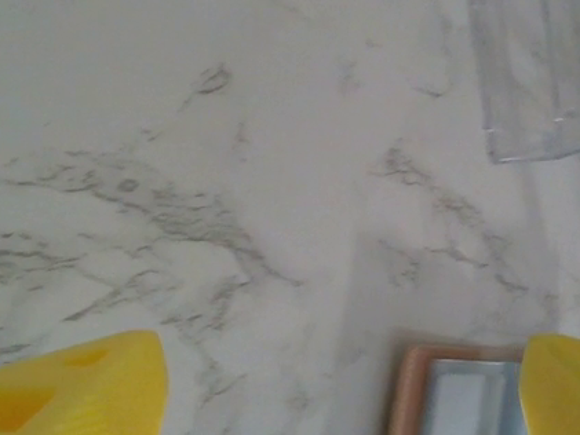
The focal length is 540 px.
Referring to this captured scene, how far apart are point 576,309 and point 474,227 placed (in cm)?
11.3

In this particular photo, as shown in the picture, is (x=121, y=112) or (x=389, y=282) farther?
(x=389, y=282)

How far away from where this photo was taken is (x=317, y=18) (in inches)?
7.89

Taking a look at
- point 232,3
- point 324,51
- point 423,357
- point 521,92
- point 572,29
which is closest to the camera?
point 232,3

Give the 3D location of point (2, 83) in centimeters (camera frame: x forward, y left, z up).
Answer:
(14.6, 7.5, 3.5)

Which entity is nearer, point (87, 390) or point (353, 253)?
point (87, 390)

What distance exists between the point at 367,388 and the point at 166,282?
9.9cm

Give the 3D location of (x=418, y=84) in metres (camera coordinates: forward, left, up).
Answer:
(0.232, -0.057, 0.059)

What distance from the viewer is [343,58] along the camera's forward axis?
20.8cm

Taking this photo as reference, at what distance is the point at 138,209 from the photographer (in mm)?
168

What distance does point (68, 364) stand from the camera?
0.082 meters

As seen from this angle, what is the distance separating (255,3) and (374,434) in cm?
17.6

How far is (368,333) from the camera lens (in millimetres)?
221

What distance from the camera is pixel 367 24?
21.4 centimetres

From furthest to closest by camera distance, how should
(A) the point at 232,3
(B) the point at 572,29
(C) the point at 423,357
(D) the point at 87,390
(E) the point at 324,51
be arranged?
(B) the point at 572,29 > (C) the point at 423,357 > (E) the point at 324,51 > (A) the point at 232,3 > (D) the point at 87,390

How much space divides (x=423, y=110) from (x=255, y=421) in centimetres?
14.5

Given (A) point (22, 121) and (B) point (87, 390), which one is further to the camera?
(A) point (22, 121)

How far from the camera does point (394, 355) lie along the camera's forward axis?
23.0 cm

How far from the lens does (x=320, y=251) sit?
20.6cm

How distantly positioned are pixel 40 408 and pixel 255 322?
120mm

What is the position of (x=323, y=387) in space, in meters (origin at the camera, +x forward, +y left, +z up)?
(0.210, -0.013, -0.065)

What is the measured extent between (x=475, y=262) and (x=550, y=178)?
0.264 ft

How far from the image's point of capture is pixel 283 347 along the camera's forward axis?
199 mm
